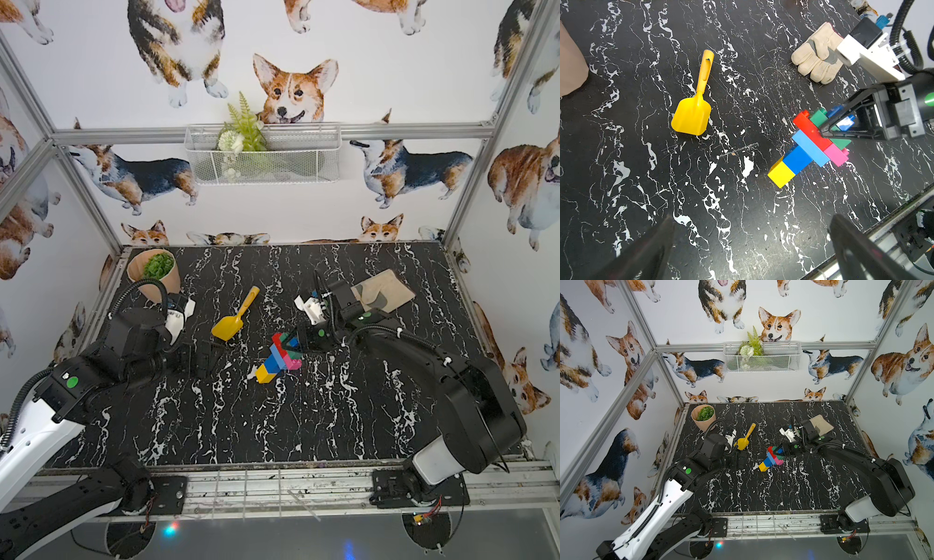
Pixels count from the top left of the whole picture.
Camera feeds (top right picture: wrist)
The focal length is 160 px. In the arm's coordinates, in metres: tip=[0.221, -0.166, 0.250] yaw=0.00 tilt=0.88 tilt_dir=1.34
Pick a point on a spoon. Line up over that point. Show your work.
Spoon: pixel (692, 113)
Where the gripper would land: (721, 208)
Gap right in the image ≈ -0.072 m
Gap up in the image ≈ 0.172 m
Image right, in the arm's axes = (cos(yaw), sin(yaw)) = (cos(0.00), sin(0.00)) = (1.000, 0.000)
Image up, in the arm's axes = (-sin(yaw), cos(yaw)) = (0.000, 1.000)
Move = gap right · image right + gap up · image up = -0.072 · (1.000, 0.000) + 0.172 · (0.000, 1.000) = (-0.072, 0.172) m
Goal = tip + move = (0.221, -0.166) + (-0.072, 0.172) = (0.149, 0.006) m
Distance to move = √((-0.072)² + 0.172²) = 0.186 m
Lined up already (within 0.02 m)? 0.186 ≥ 0.02, so no
